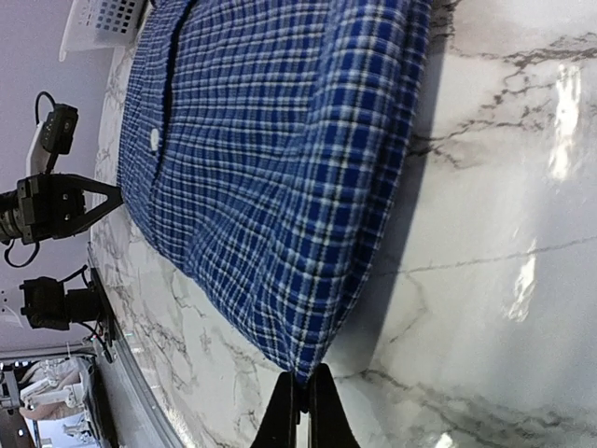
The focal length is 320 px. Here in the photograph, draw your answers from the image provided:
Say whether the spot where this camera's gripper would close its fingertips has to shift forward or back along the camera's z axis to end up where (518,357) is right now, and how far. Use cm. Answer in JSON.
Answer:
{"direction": "back", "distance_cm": 2.8}

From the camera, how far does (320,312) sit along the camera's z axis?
0.293ft

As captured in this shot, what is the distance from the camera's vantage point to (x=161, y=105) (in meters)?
0.19

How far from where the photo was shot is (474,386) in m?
0.07

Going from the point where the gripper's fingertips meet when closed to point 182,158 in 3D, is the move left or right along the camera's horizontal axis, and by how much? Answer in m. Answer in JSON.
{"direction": "left", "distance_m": 0.063}

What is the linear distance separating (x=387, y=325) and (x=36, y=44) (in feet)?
2.59

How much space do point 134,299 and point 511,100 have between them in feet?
1.20

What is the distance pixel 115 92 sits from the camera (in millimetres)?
464

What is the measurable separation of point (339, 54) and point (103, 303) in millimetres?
561

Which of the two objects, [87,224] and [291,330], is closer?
[291,330]

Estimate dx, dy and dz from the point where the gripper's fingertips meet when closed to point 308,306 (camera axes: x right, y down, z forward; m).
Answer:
(0.004, -0.028, -0.004)

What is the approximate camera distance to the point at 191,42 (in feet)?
0.54

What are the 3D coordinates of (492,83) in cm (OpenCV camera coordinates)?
(5.6, -3.8, 7.1)

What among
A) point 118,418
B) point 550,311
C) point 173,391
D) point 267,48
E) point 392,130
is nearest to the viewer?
point 550,311

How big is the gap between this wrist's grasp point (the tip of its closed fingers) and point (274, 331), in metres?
0.02

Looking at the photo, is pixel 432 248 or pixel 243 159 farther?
pixel 243 159

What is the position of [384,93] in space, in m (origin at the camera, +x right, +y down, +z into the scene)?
(0.024, -0.033, 0.076)

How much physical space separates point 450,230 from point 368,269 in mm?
28

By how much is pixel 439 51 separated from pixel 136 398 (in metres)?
0.49

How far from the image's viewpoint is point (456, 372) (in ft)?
0.26

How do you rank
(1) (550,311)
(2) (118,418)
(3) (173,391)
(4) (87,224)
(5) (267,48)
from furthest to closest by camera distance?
(2) (118,418)
(4) (87,224)
(3) (173,391)
(5) (267,48)
(1) (550,311)

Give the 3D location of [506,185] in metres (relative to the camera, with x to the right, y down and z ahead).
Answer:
(0.056, -0.009, 0.071)

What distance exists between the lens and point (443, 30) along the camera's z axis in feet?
0.26

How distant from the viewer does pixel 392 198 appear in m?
0.09

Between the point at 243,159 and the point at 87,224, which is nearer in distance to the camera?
the point at 243,159

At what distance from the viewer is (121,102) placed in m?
0.41

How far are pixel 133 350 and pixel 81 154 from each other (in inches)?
18.26
